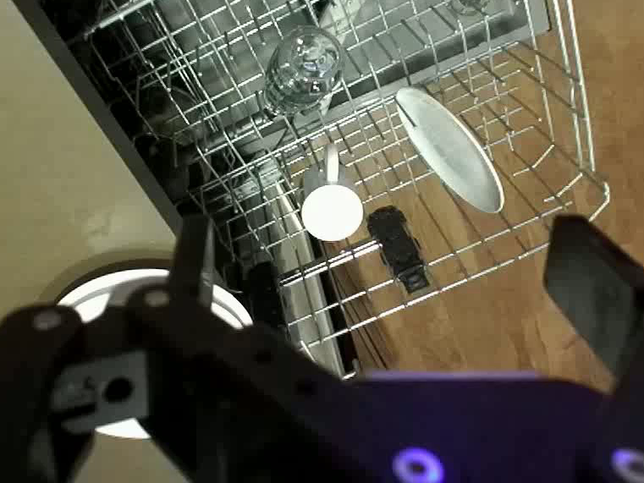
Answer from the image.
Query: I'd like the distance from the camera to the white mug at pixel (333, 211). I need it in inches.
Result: ~32.3 inches.
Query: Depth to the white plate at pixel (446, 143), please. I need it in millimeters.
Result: ~809 millimeters.
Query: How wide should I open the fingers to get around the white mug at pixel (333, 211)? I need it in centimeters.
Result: ~7.5 centimeters.
